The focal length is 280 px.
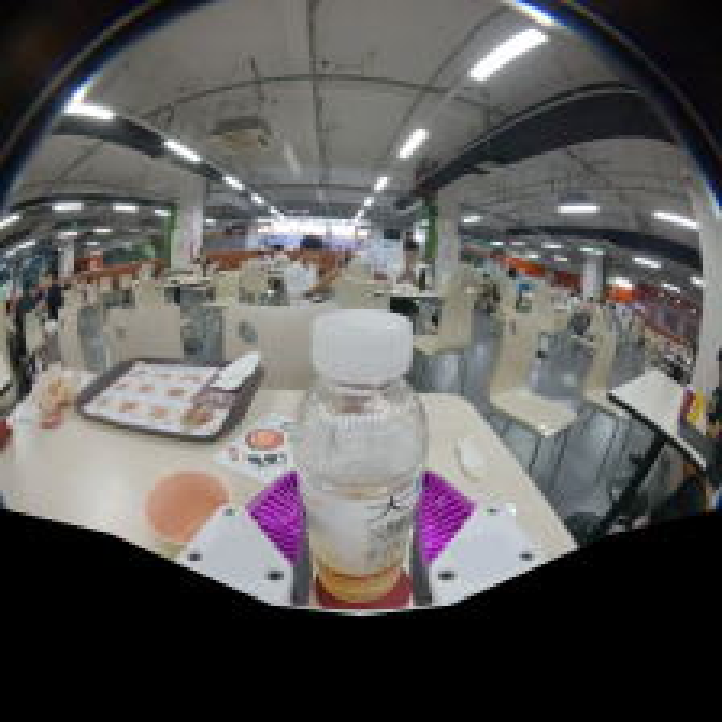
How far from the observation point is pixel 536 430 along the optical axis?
1006 millimetres

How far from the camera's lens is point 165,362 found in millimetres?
591

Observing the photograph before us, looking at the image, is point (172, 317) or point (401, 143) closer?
point (172, 317)

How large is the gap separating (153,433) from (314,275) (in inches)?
93.71

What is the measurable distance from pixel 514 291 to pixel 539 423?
13.534 ft

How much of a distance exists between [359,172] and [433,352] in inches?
267.80

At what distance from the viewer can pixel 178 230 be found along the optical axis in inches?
232.39

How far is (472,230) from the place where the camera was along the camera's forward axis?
28.670 feet

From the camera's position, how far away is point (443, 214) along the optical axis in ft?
21.67

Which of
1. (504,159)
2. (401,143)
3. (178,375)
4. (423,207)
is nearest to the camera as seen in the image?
(178,375)

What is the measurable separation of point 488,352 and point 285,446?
12.789 feet

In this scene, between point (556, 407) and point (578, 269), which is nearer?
point (556, 407)

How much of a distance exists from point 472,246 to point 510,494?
10286 millimetres

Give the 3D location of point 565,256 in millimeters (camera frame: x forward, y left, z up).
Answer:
(8129, -7873, 4005)

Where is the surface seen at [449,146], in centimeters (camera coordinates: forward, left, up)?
(447.9, -188.3, 456.3)

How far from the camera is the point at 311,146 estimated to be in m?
4.60

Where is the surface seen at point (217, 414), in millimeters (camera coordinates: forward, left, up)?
(435, 248, -93)

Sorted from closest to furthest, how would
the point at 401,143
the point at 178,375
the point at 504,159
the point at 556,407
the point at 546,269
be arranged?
the point at 178,375
the point at 556,407
the point at 504,159
the point at 401,143
the point at 546,269

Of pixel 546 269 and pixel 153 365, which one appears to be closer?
pixel 153 365

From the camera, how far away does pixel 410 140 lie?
9.567 ft

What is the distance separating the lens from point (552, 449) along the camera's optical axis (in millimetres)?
1569

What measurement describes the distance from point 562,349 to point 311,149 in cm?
657.1

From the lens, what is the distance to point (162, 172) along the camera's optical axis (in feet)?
14.22
